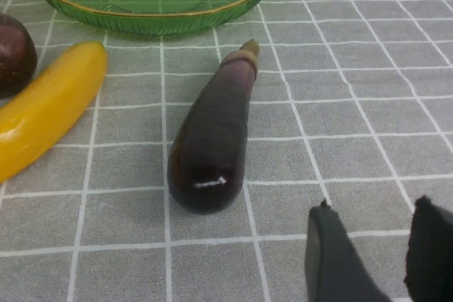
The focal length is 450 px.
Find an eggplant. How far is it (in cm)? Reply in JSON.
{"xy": [207, 156], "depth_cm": 23.6}
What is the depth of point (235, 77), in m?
0.30
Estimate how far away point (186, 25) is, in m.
0.38
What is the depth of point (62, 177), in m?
0.28
